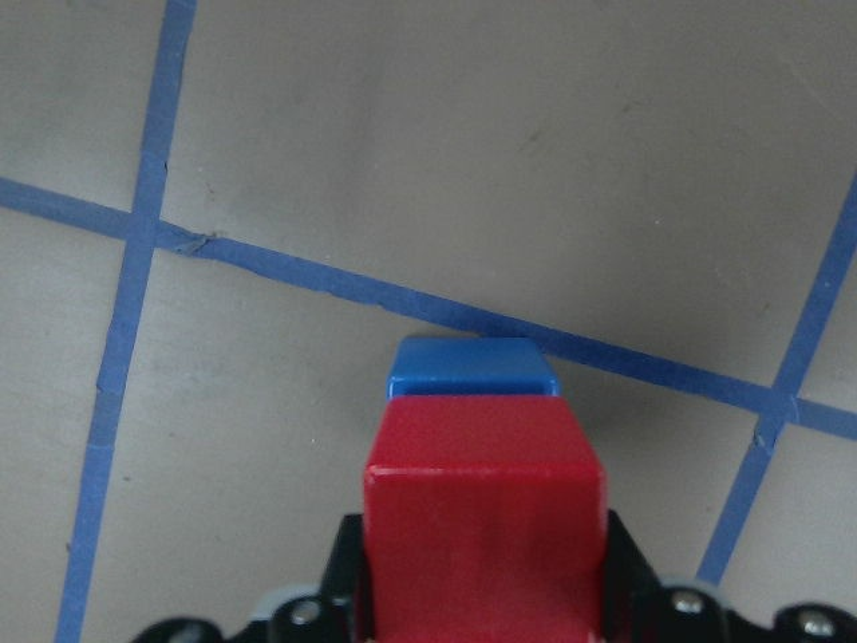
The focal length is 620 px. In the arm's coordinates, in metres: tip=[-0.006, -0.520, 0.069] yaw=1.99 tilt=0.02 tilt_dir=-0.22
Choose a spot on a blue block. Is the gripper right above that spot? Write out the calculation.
Blue block: pixel (470, 369)
Where the gripper would land: (477, 545)
Offset right in the image ≈ 0.000 m
Offset up in the image ≈ 0.039 m
Image right, in the arm's axes = (cos(yaw), sin(yaw)) = (cos(1.99), sin(1.99)) = (-0.407, 0.913)
Image up, in the arm's axes = (-sin(yaw), cos(yaw)) = (-0.913, -0.407)
Move = offset right * image right + offset up * image up = 0.000 * (-0.407, 0.913) + 0.039 * (-0.913, -0.407) = (-0.036, -0.016) m
Target = tip + move = (-0.006, -0.520) + (-0.036, -0.016) = (-0.042, -0.536) m
Distance to move = sqrt((-0.036)^2 + (-0.016)^2) = 0.039 m
Lined up (within 0.02 m)? 0.039 >= 0.02, so no
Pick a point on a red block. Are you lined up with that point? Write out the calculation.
Red block: pixel (482, 524)
Where the gripper would land: (477, 545)
Offset right in the image ≈ -0.001 m
Offset up in the image ≈ 0.018 m
Image right, in the arm's axes = (cos(yaw), sin(yaw)) = (cos(1.99), sin(1.99)) = (-0.407, 0.913)
Image up, in the arm's axes = (-sin(yaw), cos(yaw)) = (-0.913, -0.407)
Move = offset right * image right + offset up * image up = -0.001 * (-0.407, 0.913) + 0.018 * (-0.913, -0.407) = (-0.016, -0.008) m
Target = tip + move = (-0.006, -0.520) + (-0.016, -0.008) = (-0.022, -0.528) m
Distance to move = sqrt((-0.016)^2 + (-0.008)^2) = 0.018 m
Lined up (within 0.02 m)? 0.018 < 0.02, so yes
